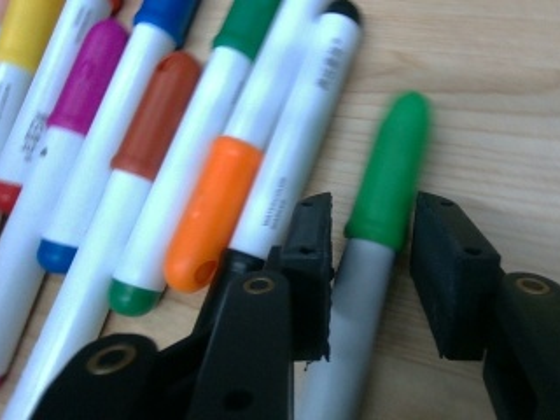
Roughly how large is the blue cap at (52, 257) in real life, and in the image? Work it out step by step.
True span ~ 1.2 cm
Edge pixels: (37, 253), (71, 262)
Apparent span = sqrt((71 - 37)**2 + (262 - 253)**2) = 35 px
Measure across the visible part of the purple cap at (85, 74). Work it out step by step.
True span ~ 1.5 cm
Edge pixels: (71, 68), (108, 85)
Apparent span = sqrt((108 - 71)**2 + (85 - 68)**2) = 41 px
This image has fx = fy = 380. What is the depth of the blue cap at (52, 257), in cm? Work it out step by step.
Depth = focal length * true span / apparent span = 380 * 1.2 / 35 = 13.0 cm
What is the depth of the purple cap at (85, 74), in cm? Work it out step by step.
Depth = focal length * true span / apparent span = 380 * 1.5 / 41 = 13.9 cm
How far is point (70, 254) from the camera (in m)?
0.12
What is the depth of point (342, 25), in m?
0.12
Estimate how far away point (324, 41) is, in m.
0.12
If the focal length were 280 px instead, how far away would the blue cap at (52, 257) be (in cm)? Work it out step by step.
Depth = focal length * true span / apparent span = 280 * 1.2 / 35 = 9.6 cm
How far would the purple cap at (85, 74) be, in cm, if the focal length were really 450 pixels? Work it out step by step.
Depth = focal length * true span / apparent span = 450 * 1.5 / 41 = 16.5 cm
